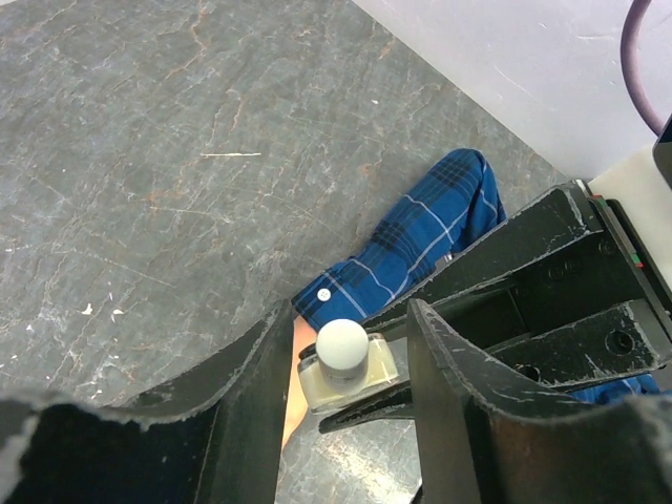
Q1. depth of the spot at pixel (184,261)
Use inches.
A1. 19 inches

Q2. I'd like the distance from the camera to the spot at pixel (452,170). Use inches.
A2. 22 inches

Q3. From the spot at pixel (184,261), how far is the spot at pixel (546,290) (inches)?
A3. 15 inches

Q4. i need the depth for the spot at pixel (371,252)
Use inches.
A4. 19 inches

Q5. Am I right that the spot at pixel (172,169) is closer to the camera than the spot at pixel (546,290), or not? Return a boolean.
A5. False

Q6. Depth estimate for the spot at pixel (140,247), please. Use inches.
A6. 18 inches

